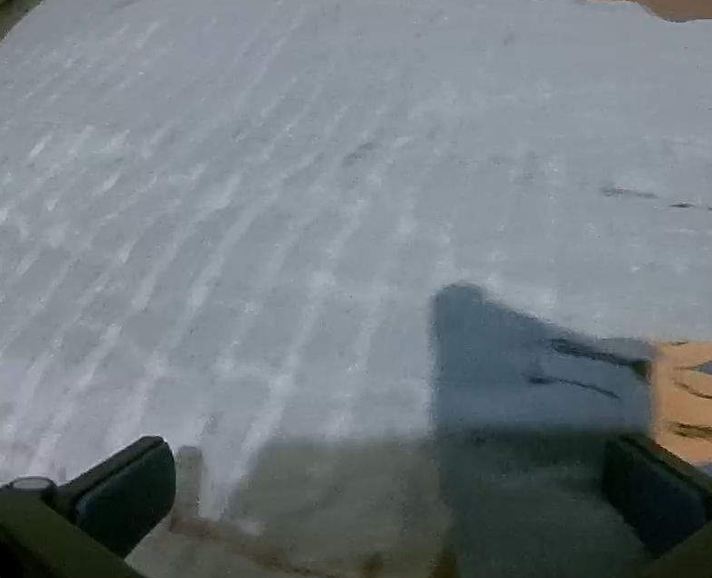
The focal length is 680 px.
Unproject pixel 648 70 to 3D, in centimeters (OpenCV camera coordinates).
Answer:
(18.9, -14.3, 39.2)

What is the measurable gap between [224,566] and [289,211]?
14.9 centimetres

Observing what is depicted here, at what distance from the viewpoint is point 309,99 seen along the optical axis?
335mm

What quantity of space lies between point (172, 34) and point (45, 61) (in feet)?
0.276

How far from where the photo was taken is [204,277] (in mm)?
226

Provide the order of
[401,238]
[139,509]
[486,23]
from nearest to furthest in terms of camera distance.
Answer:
[139,509], [401,238], [486,23]

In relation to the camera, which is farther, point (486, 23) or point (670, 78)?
point (486, 23)

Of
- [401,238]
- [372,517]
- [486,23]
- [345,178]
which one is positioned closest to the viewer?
[372,517]

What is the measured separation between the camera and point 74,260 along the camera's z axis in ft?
0.762

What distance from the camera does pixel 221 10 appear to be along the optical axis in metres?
0.432

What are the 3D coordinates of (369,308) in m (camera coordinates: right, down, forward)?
(0.004, 0.006, 0.215)

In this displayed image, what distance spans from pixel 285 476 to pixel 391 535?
3.1cm

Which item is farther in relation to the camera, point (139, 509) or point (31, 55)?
point (31, 55)

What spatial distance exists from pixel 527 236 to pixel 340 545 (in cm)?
15.1

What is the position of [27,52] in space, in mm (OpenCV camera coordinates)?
(-220, -156, 389)

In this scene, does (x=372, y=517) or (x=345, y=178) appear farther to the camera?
(x=345, y=178)

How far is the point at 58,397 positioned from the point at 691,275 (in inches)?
9.10

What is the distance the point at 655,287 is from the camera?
0.773 ft

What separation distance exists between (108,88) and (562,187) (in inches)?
9.66

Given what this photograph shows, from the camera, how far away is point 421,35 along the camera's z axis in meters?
0.404

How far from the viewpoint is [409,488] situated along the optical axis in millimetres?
160

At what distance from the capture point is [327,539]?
0.487 ft

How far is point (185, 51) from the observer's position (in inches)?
14.90
